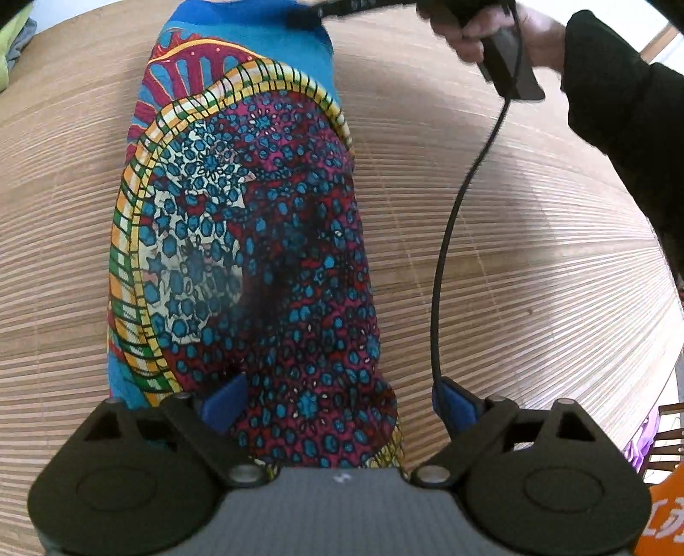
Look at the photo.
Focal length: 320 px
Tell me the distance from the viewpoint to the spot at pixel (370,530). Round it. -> about 4 cm
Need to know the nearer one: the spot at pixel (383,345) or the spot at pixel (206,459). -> the spot at pixel (206,459)
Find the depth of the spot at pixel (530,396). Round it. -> about 20 cm
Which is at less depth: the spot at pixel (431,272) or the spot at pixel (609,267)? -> the spot at pixel (431,272)
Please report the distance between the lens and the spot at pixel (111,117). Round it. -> about 18 cm
